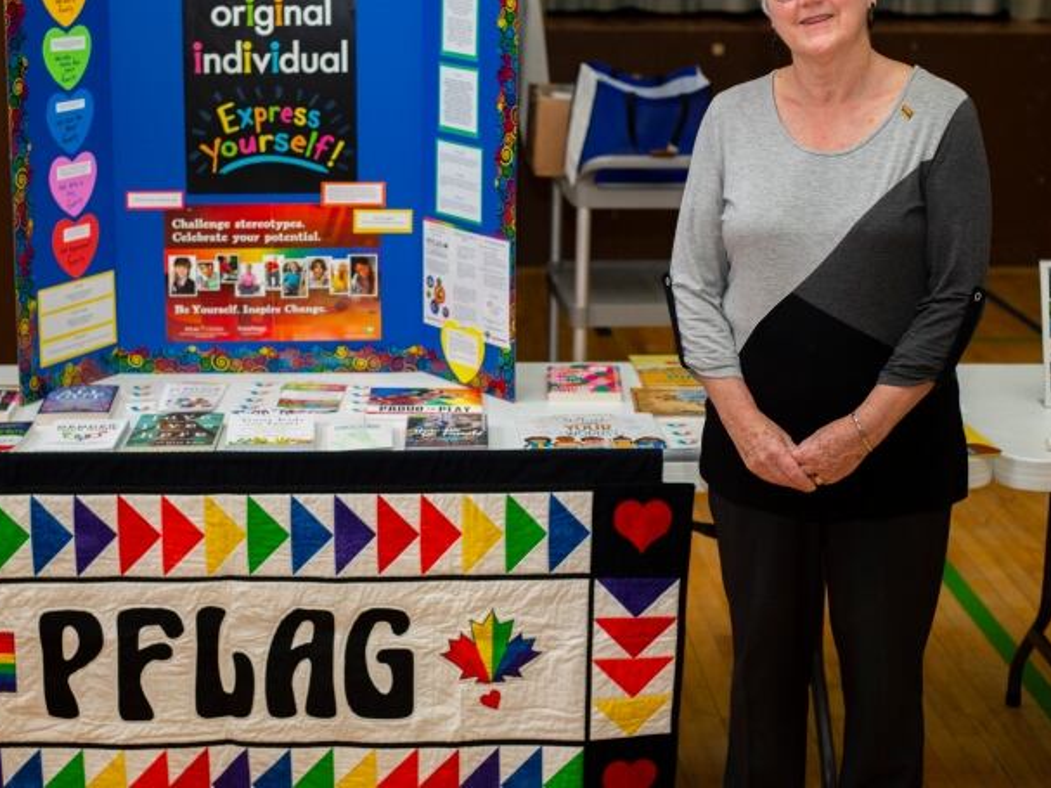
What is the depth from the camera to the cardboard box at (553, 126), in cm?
541.8
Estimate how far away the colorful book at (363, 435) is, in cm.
282.2
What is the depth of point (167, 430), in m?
2.842
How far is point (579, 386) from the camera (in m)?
3.131
